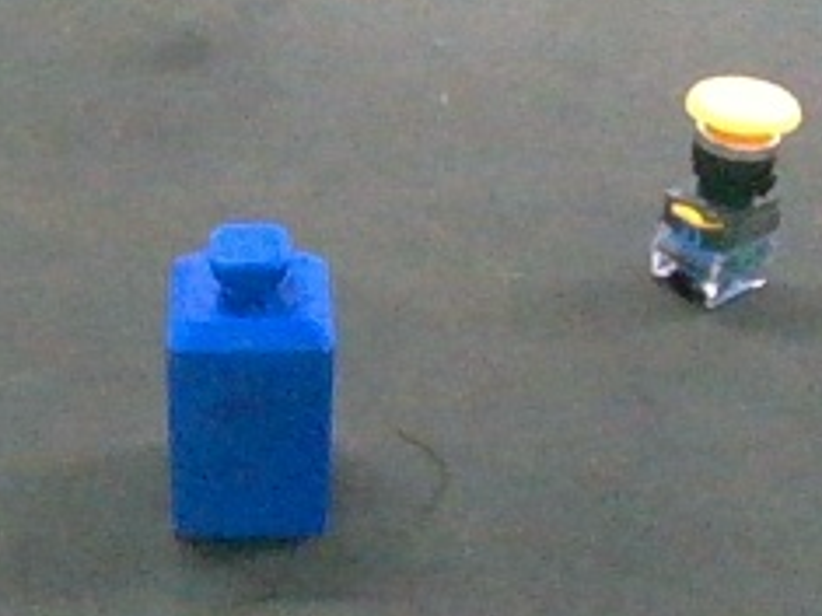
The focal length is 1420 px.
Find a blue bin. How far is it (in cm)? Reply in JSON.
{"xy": [246, 299], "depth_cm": 39.3}
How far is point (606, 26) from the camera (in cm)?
78.4
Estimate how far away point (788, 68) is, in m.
0.73
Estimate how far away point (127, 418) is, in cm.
46.9
